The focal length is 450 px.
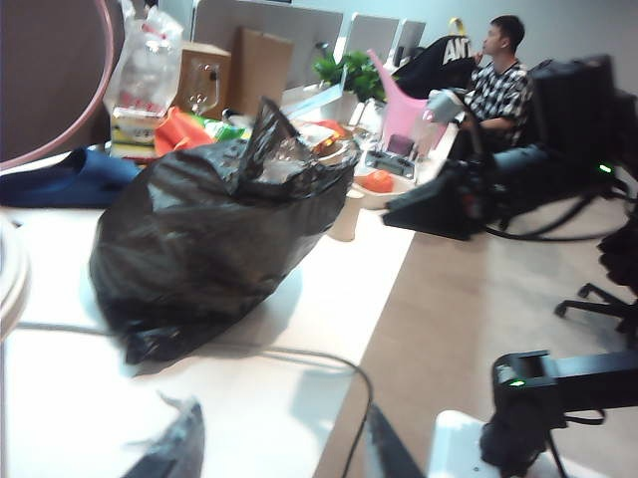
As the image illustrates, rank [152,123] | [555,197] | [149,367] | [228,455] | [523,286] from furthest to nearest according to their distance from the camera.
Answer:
1. [523,286]
2. [152,123]
3. [149,367]
4. [228,455]
5. [555,197]

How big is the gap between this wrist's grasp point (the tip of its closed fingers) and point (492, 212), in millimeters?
342

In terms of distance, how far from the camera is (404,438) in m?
1.475

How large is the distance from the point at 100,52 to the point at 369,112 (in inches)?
34.52

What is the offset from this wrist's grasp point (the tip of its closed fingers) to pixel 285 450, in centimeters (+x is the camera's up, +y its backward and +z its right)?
(-19.2, -40.1, -3.6)

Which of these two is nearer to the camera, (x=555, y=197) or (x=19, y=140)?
(x=555, y=197)

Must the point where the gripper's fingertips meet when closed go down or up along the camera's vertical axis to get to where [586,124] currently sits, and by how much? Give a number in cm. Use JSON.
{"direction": "up", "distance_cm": 13.0}

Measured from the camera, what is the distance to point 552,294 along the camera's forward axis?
8.399 feet

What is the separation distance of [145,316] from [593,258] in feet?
10.894

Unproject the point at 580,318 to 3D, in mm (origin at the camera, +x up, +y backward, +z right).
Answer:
(-415, -2421, 1346)

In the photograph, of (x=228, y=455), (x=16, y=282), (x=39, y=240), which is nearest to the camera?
(x=16, y=282)

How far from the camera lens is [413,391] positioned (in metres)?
1.655

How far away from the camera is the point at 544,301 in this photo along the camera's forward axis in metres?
2.469

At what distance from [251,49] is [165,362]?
3.310 ft

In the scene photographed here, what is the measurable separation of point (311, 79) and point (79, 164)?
135.5cm

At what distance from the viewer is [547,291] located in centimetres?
258.1

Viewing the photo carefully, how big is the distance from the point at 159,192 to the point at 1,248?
25.2cm

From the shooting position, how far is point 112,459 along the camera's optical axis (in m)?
0.441

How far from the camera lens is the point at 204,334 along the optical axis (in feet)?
1.879

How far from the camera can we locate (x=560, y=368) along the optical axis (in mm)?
500

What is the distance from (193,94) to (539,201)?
33.48 inches

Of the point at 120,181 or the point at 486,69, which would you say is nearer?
the point at 120,181

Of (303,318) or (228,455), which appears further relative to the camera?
(303,318)

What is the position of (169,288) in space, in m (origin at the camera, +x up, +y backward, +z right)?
(-0.057, -0.535, -0.186)

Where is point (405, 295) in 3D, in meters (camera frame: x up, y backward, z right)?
(-0.266, -2.184, 0.375)

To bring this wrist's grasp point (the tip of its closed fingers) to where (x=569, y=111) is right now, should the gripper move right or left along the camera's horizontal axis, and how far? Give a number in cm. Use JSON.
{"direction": "right", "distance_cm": 20.3}

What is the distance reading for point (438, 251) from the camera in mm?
2673
